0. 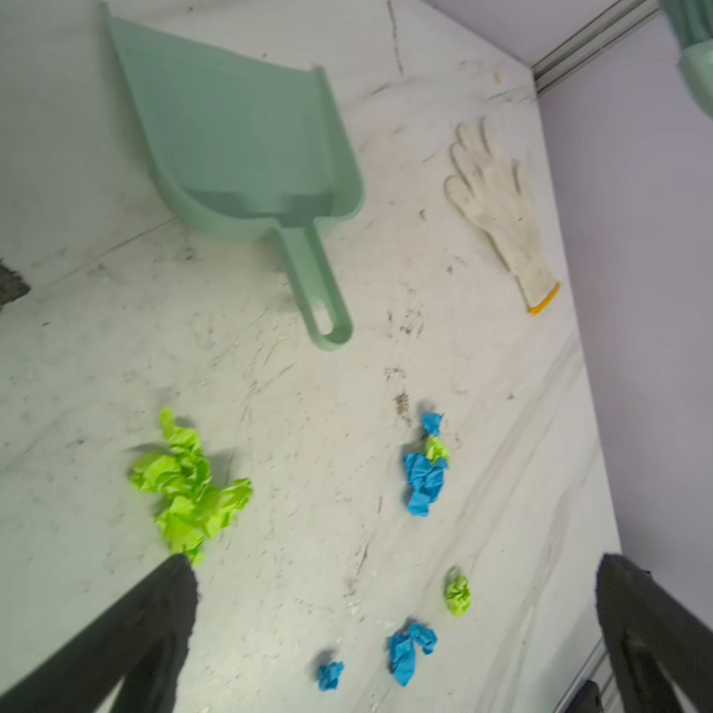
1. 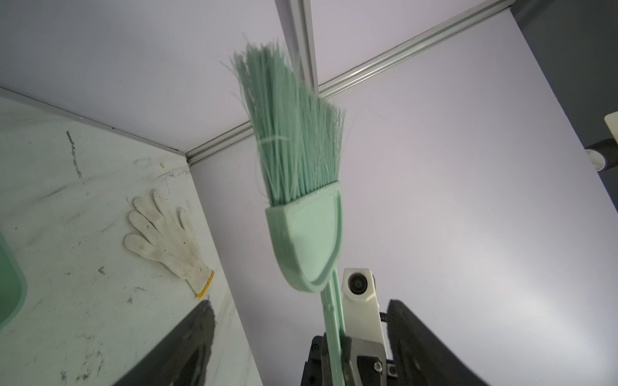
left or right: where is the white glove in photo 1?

left

